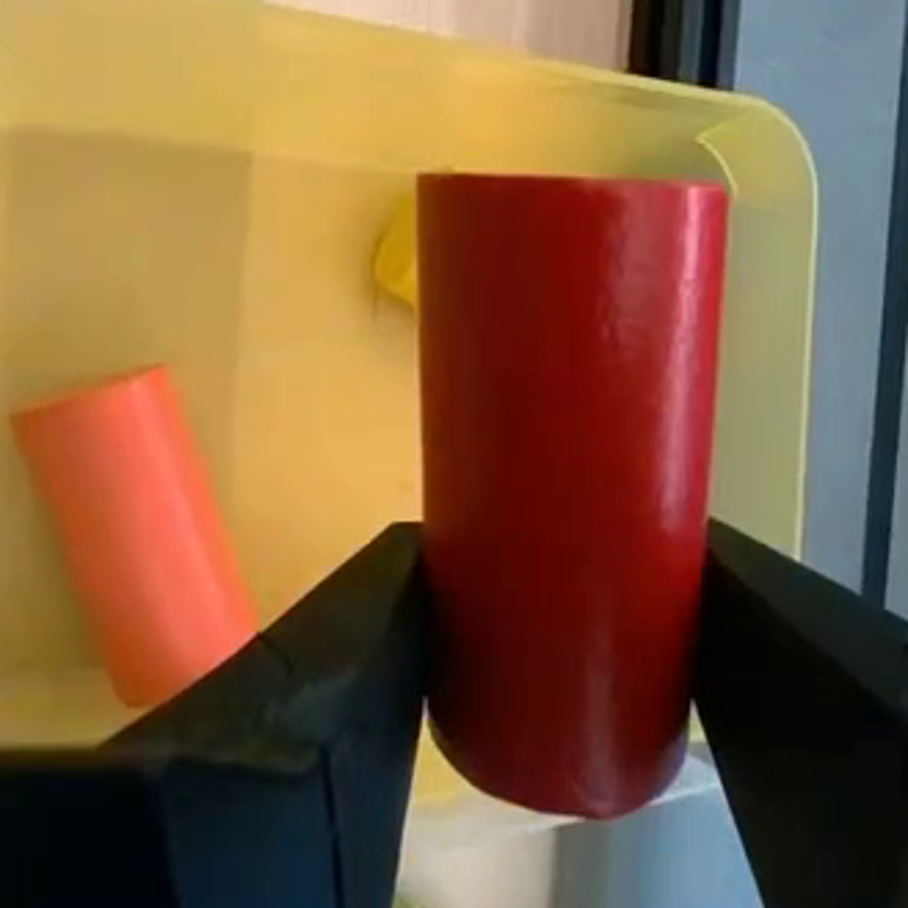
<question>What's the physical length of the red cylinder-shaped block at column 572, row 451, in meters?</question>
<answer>0.060 meters end to end.</answer>
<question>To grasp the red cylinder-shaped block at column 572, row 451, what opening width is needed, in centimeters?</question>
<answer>Around 2.8 centimeters, I'd say.</answer>
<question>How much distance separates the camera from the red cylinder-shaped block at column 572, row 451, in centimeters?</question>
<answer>8.0 centimeters from the camera.</answer>
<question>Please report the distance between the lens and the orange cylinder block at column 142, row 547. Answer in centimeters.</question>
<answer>About 16.0 centimeters.</answer>
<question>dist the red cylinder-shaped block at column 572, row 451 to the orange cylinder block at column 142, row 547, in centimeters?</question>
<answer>It comes to 10.6 centimeters.</answer>
